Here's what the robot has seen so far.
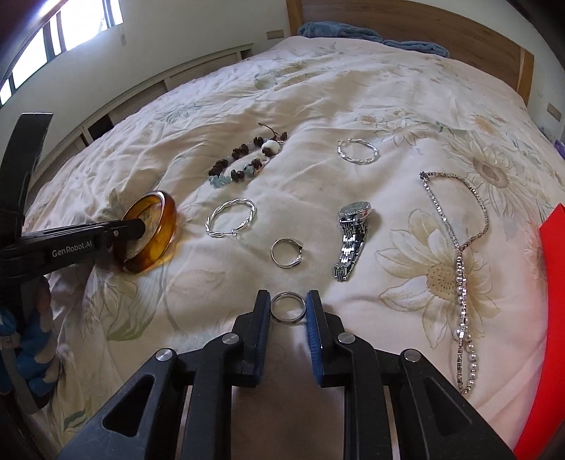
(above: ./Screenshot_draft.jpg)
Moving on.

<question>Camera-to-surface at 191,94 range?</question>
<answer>It's 482 millimetres away.</answer>
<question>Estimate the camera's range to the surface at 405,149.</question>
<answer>I'd say 172 millimetres.</answer>
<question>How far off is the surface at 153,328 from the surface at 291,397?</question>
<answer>roughly 89 millimetres</answer>
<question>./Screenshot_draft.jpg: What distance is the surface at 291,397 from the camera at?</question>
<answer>That's 80 millimetres.</answer>
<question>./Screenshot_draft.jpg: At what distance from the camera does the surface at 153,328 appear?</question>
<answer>The depth is 106 millimetres.</answer>
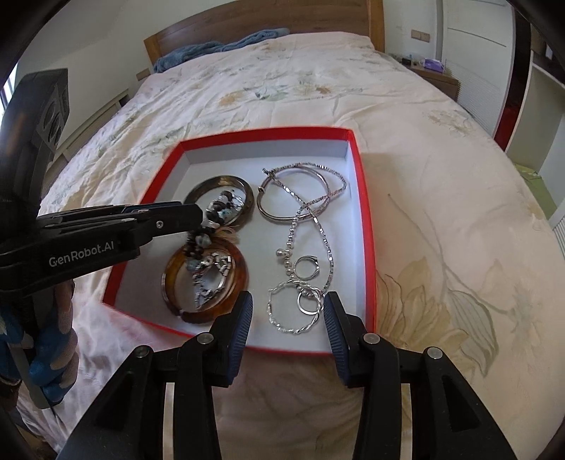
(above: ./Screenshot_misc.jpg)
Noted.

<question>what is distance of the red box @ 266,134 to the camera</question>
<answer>Roughly 215 millimetres.</answer>
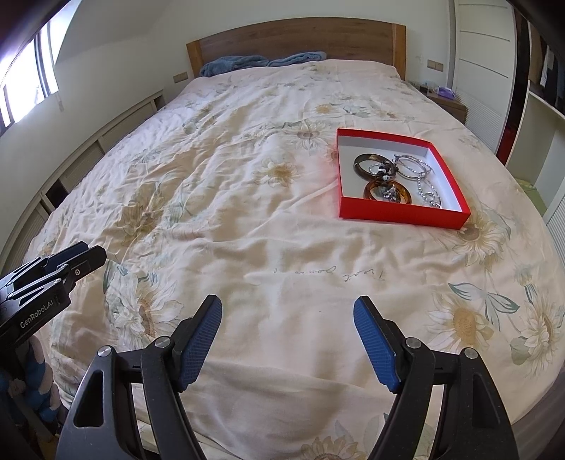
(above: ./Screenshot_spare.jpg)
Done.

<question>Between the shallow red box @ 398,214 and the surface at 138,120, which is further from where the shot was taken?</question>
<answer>The surface at 138,120.</answer>
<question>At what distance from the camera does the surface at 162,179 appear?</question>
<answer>Depth: 407 millimetres.</answer>
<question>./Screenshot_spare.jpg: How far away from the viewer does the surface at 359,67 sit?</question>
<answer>It's 1024 millimetres away.</answer>
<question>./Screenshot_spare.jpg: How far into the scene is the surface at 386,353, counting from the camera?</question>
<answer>Depth: 69 millimetres.</answer>
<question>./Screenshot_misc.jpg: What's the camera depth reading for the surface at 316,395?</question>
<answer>113 millimetres.</answer>
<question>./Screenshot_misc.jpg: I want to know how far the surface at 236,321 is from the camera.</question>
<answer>Close to 88 millimetres.</answer>
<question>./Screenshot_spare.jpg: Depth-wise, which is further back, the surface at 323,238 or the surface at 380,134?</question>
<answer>Probably the surface at 380,134.</answer>
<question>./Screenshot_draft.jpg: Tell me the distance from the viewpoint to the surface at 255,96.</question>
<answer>310 millimetres, roughly.</answer>
